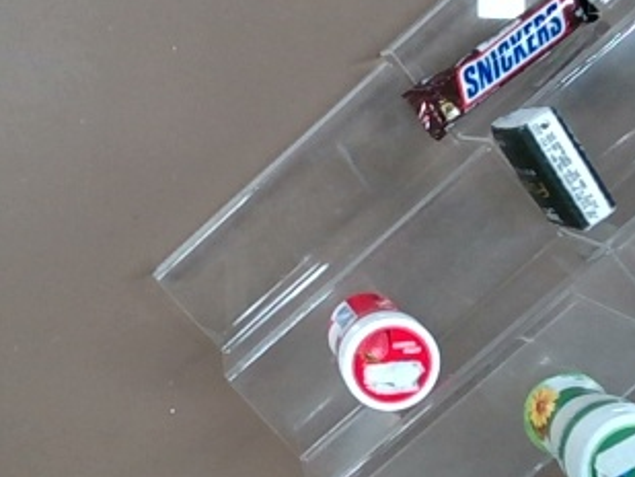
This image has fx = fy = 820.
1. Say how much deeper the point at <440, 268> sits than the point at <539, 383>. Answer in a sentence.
The front-to-back separation from the point at <539, 383> back to the point at <440, 268> is 0.123 m.
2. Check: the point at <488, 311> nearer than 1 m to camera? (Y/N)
Y.
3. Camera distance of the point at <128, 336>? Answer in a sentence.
The point at <128, 336> has a depth from the camera of 0.598 m.
